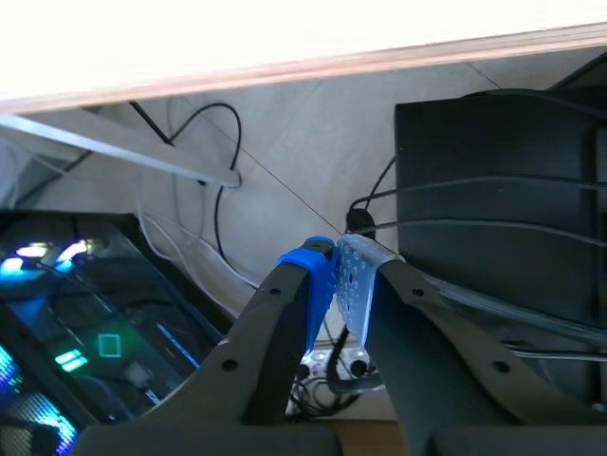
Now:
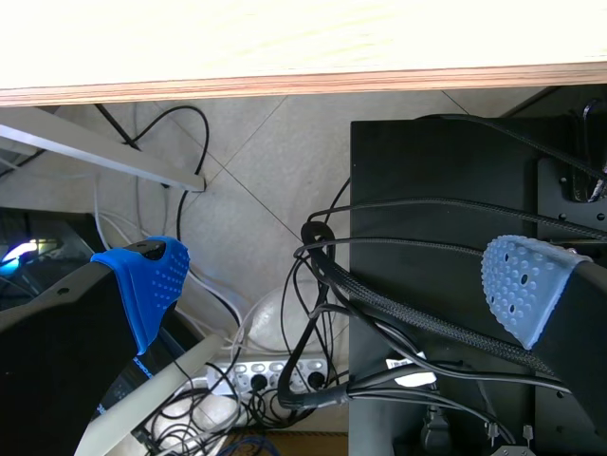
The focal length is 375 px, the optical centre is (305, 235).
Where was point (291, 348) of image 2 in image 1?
[333, 337]
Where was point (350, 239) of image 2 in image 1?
[399, 223]
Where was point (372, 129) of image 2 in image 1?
[417, 111]
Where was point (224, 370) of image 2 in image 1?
hidden
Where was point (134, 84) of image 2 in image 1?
[220, 69]
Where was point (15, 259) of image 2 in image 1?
[67, 260]
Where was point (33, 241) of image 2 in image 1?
[83, 242]
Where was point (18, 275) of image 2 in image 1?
[73, 275]
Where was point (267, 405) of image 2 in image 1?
[310, 394]
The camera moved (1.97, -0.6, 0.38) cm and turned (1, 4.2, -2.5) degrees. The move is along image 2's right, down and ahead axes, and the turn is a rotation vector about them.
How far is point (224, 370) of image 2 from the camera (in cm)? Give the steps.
Match in image 1: hidden, so can't triangulate
Depth ~ 81.7 cm
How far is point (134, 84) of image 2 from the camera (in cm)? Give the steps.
Match in image 1: (220, 69)
Lens distortion: small
Without the rotation = (220, 69) rotated by (-1, -4.2, 2.5) degrees = (199, 70)
Shift in x = 199 - 134 = 65 px
Pixels from centre = 199 - 305 = -106 px
Depth = (focal length * move right - pixels from centre * move ahead) / shift = (375 * 1.97 - (-106) * 0.38) / 65 = (738.75 - (-40.28)) / 65 = 779.03 / 65 = 12.0 cm
